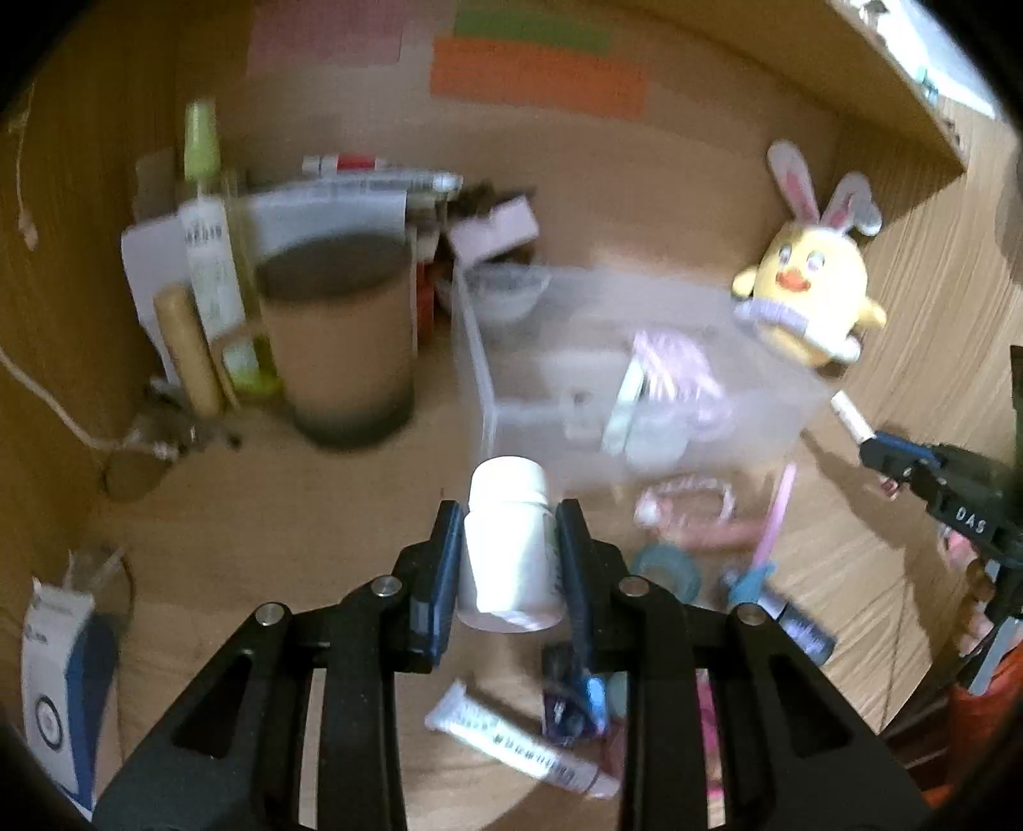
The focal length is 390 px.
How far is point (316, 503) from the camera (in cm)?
20.4
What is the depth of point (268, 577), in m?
0.164
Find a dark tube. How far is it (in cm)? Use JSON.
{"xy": [800, 624], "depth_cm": 14.3}
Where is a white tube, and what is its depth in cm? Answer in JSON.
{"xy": [518, 745], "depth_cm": 11.3}
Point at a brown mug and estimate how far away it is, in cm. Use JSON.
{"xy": [339, 346], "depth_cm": 18.3}
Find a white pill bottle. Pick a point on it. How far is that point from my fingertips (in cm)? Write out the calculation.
Where the fingertips would meet: pixel (510, 516), depth ≈ 13.1 cm
White pill bottle: pixel (509, 544), depth ≈ 9.8 cm
Forward = object depth − fingertip depth = 9.8 − 13.1 = -3.3 cm
Right of the fingertips ≈ 0.0 cm
Down from the fingertips ≈ -0.1 cm
Total distance = √(forward² + right² + down²) = √((-3.3)² + 0.0² + (-0.1)²) = 3.3 cm
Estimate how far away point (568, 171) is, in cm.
33.4
